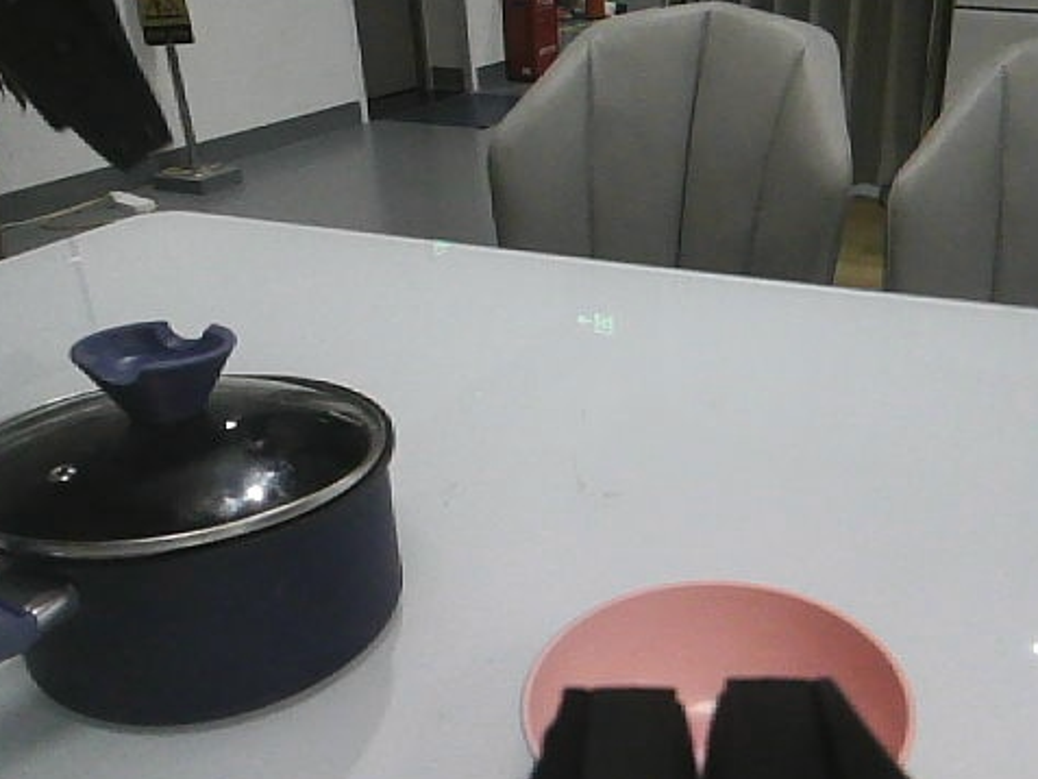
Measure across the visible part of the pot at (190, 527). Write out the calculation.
True size ≈ 15.4 cm
Edge pixels: (192, 340), (192, 721)
Size in the image = 721 - 340 = 381 px
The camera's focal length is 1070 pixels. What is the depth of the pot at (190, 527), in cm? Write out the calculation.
Distance from the camera = focal length · true size / size in the image = 1070 · 15.4 / 381 = 43.2 cm
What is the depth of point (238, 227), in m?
1.069
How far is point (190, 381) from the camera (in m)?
0.432
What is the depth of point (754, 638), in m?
0.421
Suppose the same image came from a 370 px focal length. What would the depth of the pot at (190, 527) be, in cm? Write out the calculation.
Distance from the camera = focal length · true size / size in the image = 370 · 15.4 / 381 = 15.0 cm
